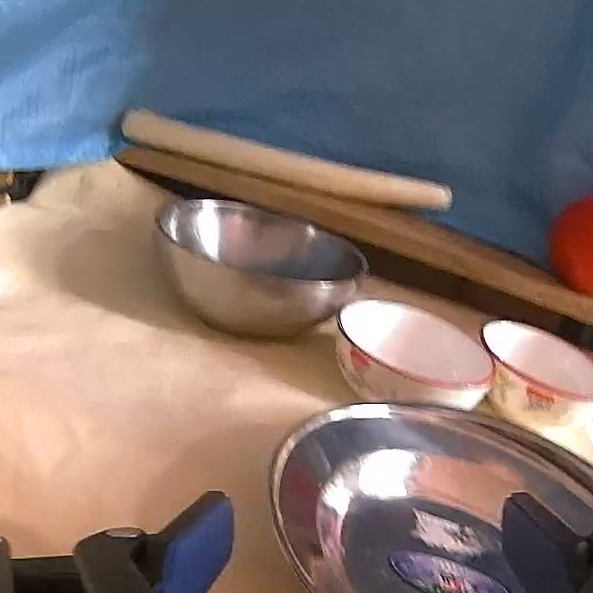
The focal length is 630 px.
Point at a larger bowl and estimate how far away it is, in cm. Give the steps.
Position in the image: (264, 279)
Endpoints: (158, 243), (347, 302)
Span in the image = √((347 − 158)² + (302 − 243)²) = 198 px
Actual span ≈ 10.5 cm
Depth = focal length × actual span / span in the image = 630 × 10.5 / 198 = 33.4 cm
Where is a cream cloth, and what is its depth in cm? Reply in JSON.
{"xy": [9, 371], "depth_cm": 23.8}
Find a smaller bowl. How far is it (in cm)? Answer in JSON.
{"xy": [391, 340], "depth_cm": 35.6}
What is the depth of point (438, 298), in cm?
44.7
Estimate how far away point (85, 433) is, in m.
0.229
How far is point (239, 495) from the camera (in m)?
0.230
